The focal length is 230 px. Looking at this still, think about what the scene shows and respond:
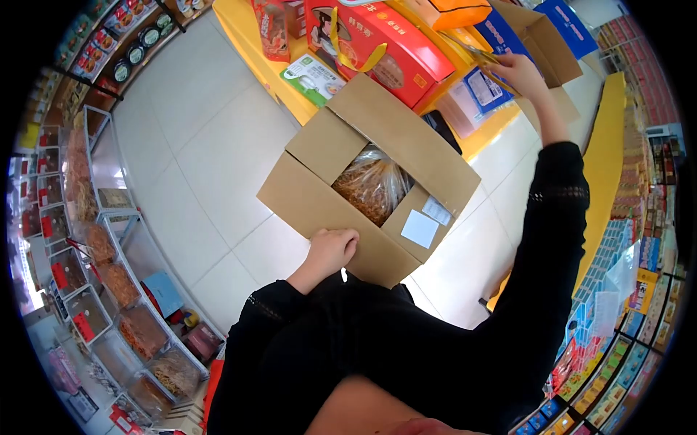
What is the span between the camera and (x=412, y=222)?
0.468 meters

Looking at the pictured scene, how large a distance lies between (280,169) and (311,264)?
20.1 cm

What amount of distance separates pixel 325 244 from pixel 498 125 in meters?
0.756

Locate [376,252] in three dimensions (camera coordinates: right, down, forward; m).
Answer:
(0.055, 0.081, 0.465)

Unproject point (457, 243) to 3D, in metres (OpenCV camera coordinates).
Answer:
(0.699, 0.198, 1.345)

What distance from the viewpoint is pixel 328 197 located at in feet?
1.474

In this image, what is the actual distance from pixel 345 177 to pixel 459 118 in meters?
0.385

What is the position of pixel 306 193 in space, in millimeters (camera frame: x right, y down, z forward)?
(-89, -40, 444)

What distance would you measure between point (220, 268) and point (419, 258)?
1.345m

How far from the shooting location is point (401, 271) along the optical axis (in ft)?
1.537

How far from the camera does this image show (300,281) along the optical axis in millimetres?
382

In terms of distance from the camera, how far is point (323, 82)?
548 mm

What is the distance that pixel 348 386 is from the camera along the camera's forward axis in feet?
0.576

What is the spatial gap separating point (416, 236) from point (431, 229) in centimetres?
3.8

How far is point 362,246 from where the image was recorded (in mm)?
468

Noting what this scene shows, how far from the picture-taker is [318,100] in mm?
551

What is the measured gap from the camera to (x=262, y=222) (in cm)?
121.8
